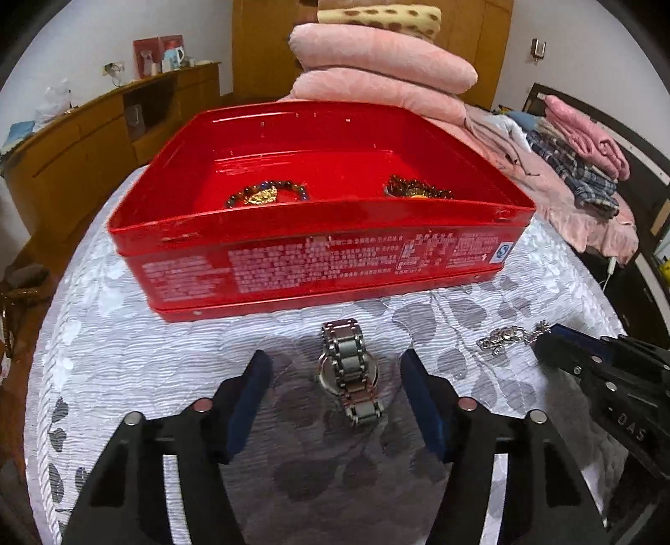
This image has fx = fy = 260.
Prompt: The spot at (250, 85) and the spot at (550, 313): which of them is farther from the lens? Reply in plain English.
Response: Between the spot at (250, 85) and the spot at (550, 313), the more distant from the lens is the spot at (250, 85).

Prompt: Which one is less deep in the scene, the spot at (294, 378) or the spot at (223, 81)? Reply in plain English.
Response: Depth-wise, of the spot at (294, 378) and the spot at (223, 81), the nearer is the spot at (294, 378).

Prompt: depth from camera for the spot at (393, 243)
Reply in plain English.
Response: By my estimate, the spot at (393, 243) is 121 mm from the camera.

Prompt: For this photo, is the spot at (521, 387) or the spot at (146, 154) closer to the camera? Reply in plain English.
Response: In the comparison between the spot at (521, 387) and the spot at (146, 154), the closer to the camera is the spot at (521, 387).

